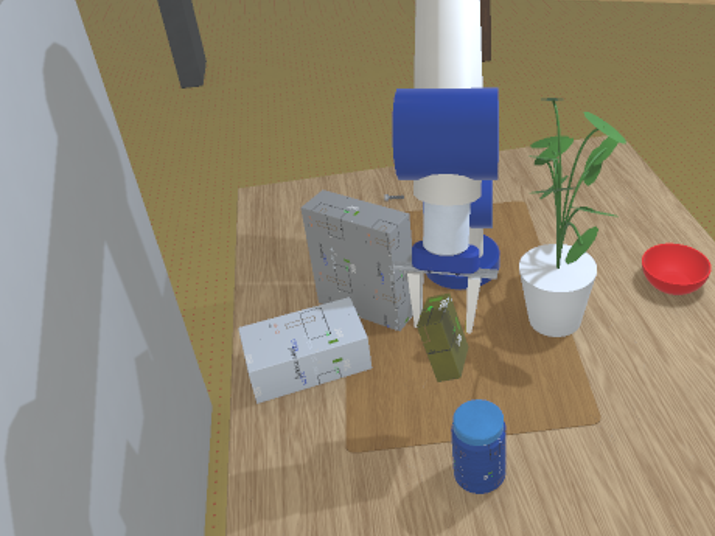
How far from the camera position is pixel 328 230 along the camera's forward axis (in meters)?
1.15

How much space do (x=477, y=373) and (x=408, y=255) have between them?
0.21 metres

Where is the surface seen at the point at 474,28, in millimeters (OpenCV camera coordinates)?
(136, -279, 836)

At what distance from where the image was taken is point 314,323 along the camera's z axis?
1.13 meters

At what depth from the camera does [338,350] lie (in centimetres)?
109.3

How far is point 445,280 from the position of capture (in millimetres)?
1247

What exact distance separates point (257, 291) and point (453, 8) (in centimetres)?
65.8

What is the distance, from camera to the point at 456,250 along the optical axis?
2.775 ft

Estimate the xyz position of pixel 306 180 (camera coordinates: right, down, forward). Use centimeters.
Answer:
(-10.7, -18.7, 159.8)

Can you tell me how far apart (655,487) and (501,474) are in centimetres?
19.7

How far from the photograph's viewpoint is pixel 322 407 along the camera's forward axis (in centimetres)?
109.0

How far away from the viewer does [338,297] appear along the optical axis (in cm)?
123.1

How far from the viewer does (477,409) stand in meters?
0.91

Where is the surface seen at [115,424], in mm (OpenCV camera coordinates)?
(-374, 244, 1234)

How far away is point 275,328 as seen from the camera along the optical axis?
1.14 meters
